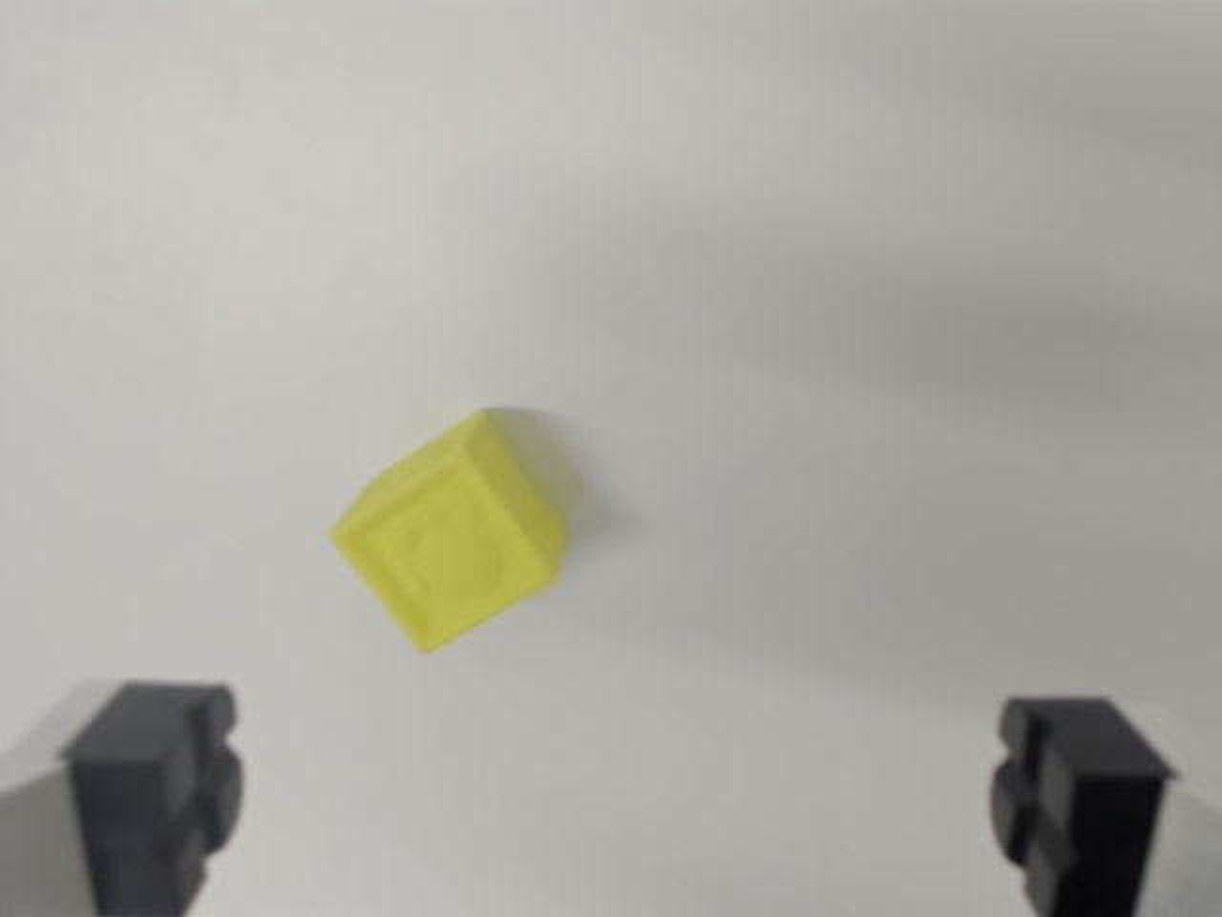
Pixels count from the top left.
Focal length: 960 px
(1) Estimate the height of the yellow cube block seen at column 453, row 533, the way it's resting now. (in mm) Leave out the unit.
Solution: 49
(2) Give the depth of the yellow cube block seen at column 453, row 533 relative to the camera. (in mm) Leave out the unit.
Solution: 313
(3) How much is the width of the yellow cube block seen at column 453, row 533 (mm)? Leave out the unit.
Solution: 66
